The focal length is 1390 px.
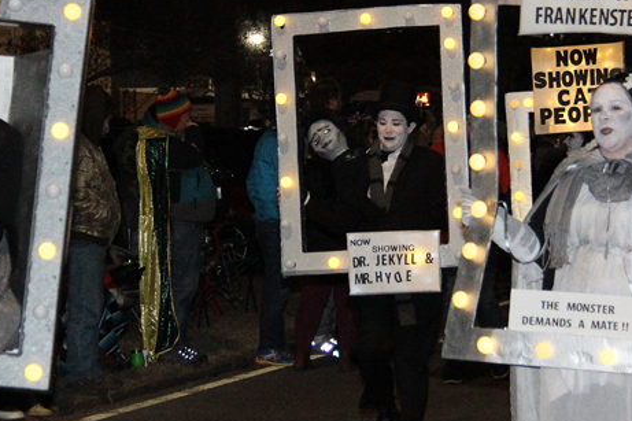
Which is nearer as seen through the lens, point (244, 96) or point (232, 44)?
point (232, 44)

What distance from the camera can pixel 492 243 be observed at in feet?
17.3

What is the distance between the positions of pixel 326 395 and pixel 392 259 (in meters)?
2.57

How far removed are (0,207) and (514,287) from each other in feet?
6.24

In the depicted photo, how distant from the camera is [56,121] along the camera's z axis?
479 centimetres

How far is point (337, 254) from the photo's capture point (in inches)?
313

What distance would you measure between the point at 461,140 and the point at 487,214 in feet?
8.17

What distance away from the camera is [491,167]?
17.9 feet

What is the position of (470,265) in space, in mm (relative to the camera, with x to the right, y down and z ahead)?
(584, 207, 5241)

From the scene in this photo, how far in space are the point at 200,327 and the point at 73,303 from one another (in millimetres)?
3768

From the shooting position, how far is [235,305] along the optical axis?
14.8 metres

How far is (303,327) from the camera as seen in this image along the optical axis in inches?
420

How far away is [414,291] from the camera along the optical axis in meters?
7.54

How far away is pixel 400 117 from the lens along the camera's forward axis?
7.64m

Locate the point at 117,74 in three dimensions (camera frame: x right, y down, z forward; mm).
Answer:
(-4616, -3151, 32146)

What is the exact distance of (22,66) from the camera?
494 cm

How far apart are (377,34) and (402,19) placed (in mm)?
22781

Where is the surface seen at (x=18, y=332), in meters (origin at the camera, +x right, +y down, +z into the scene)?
(-1.03, 0.42, 4.79)

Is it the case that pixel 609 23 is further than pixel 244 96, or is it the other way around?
pixel 244 96

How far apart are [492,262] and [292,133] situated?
3.03 meters

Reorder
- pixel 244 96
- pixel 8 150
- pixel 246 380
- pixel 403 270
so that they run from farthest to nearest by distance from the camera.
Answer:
pixel 244 96 → pixel 246 380 → pixel 403 270 → pixel 8 150

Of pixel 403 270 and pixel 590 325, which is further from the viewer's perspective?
pixel 403 270

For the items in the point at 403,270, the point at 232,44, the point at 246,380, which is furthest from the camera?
the point at 232,44
